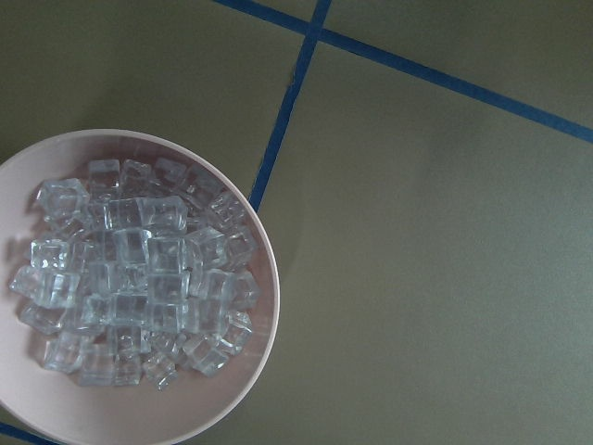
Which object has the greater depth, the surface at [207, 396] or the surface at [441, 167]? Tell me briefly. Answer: The surface at [441, 167] sits farther back.
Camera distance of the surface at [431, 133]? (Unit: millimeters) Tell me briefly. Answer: Somewhere near 346 mm.
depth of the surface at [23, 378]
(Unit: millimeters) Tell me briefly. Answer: It's 287 mm away.
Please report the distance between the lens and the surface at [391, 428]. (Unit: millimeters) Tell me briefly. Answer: 375 mm.
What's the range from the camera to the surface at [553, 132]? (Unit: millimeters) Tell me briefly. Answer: The camera is 346 mm from the surface at [553, 132].
